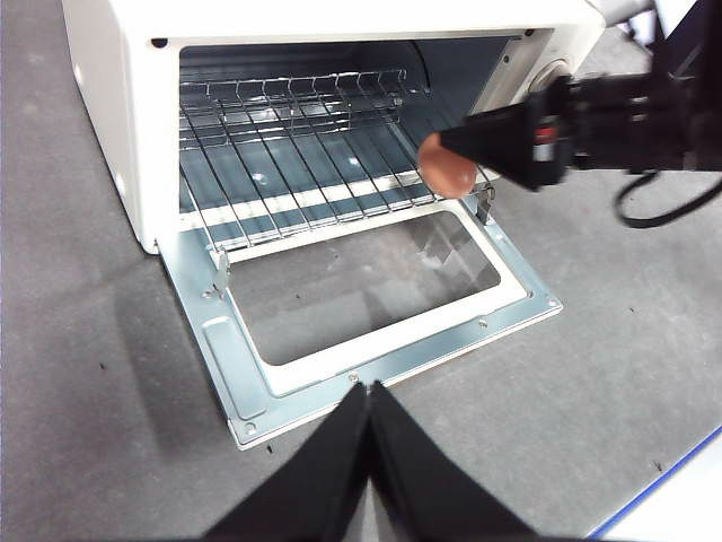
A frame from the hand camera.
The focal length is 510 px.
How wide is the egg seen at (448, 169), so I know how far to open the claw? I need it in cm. ~3.4cm.
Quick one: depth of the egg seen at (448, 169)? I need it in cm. ~40.9cm.
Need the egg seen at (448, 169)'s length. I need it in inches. ~2.2in.
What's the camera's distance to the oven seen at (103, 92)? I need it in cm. ~32.9cm.
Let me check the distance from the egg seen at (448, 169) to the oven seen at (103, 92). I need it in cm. ~24.9cm.
